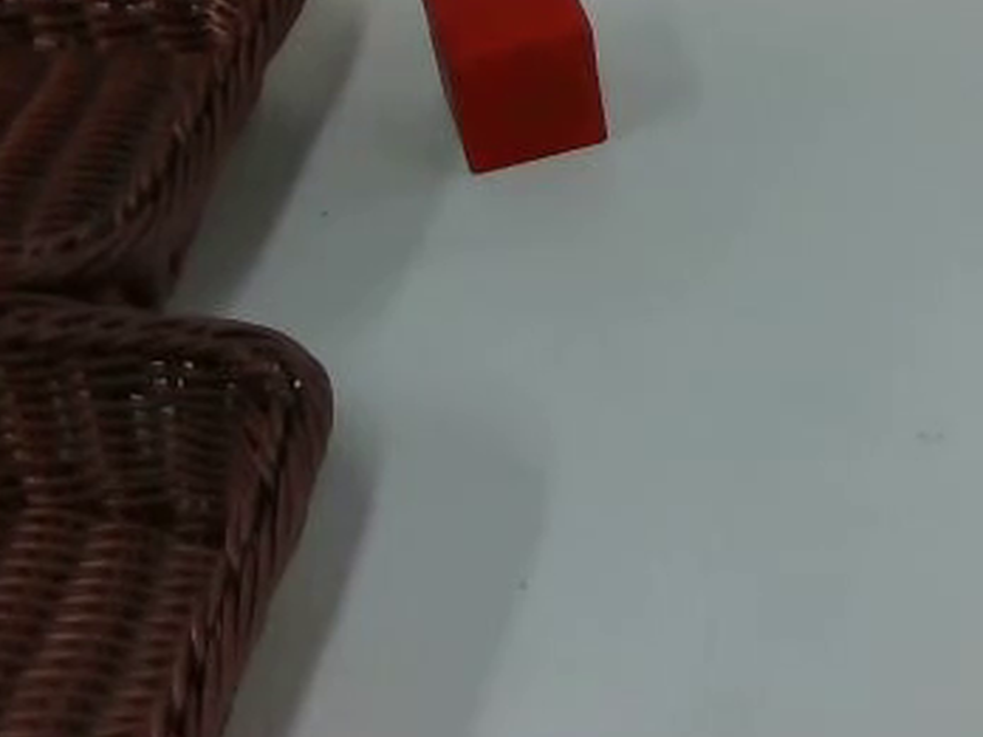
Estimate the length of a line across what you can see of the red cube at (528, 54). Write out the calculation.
Real size ≈ 5.0 cm
Endpoints: (441, 76), (592, 38)
Size in the image = sqrt((592 - 441)^2 + (76 - 38)^2) = 156 px
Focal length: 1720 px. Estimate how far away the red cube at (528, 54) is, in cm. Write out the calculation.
Depth = focal length * real size / size in the image = 1720 * 5.0 / 156 = 55.1 cm
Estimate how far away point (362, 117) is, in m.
0.61
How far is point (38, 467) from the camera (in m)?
0.48
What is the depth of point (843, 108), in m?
0.59
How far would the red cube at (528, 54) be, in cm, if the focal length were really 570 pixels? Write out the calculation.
Depth = focal length * real size / size in the image = 570 * 5.0 / 156 = 18.3 cm
